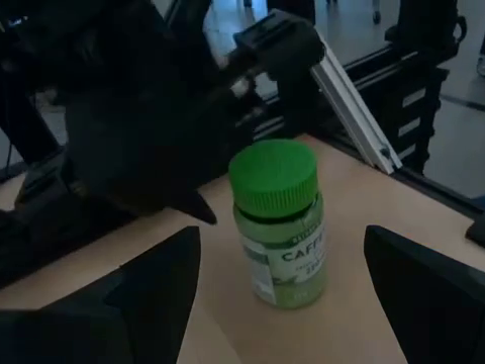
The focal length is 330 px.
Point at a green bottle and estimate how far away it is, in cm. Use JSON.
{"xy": [278, 238], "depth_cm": 15.8}
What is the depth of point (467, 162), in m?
1.52
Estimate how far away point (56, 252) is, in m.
0.25
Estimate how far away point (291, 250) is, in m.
0.16
